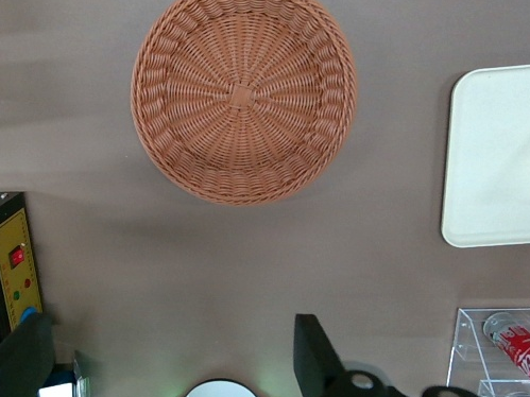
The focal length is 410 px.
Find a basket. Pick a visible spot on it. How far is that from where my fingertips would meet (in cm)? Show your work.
Where the fingertips would meet: at (176, 320), depth ≈ 16.3 cm
Basket: at (242, 89), depth ≈ 57.2 cm
Ahead = object depth - fingertip depth = 57.2 - 16.3 = 40.9 cm
Right of the fingertips ≈ 6.2 cm
Down from the fingertips ≈ -18.9 cm
Straight-line distance = sqrt(ahead^2 + right^2 + down^2) = sqrt(40.9^2 + 6.2^2 + (-18.9)^2) = 45.5 cm
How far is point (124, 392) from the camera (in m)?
0.76
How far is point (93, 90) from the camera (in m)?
0.60
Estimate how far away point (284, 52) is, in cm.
55.4
